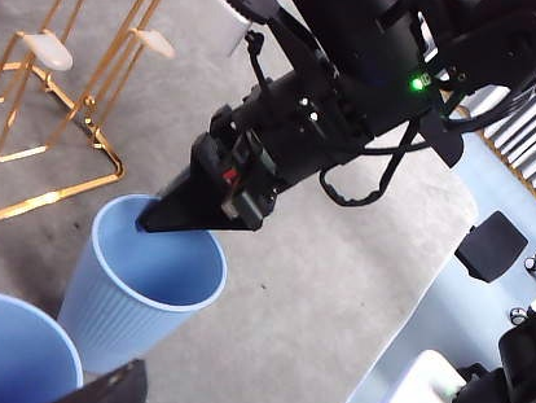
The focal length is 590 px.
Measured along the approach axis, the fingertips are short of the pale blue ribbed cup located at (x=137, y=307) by 18.9 centimeters.
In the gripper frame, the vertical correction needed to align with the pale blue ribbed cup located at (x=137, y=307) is 7.2 centimeters down.
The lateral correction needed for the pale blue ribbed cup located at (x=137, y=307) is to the left.
